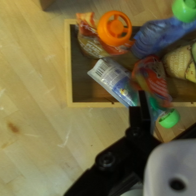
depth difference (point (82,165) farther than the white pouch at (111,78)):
0.081 metres
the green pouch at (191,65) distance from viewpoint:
0.267 metres
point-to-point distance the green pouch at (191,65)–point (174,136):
0.189 metres
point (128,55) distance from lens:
0.347 metres
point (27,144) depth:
0.344 metres
